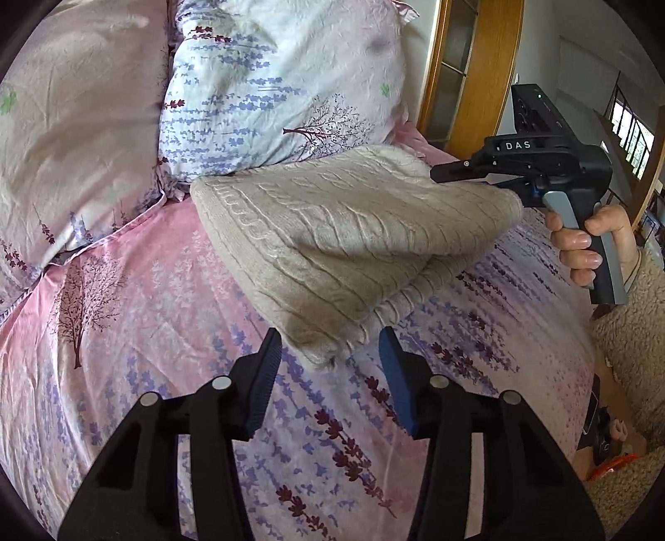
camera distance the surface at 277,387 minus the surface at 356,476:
0.04 m.
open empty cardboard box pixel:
Not found.
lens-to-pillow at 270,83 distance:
0.23 m.
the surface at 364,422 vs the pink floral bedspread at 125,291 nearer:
The surface at 364,422.
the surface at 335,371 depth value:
0.15 m.
